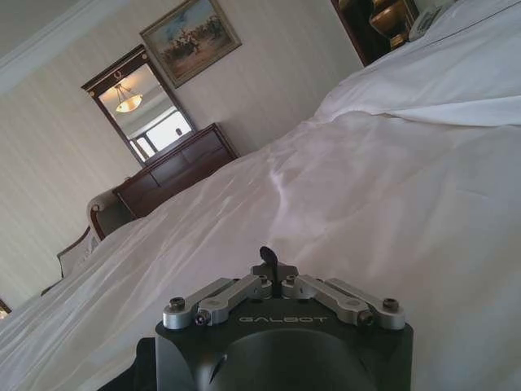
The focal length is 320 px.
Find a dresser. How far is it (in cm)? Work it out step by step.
Position in the image: (205, 151)
Edge pixels: (123, 203), (224, 137)
Size in pixels = sqrt((224 - 123)**2 + (203 - 137)**2) = 121 px
Actual size ~ 111.8 cm
Distance = focal length * actual size / size in pixels = 320 * 111.8 / 121 = 295.7 cm
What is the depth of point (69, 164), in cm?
330.6
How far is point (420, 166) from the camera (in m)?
0.304
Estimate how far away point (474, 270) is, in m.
0.166
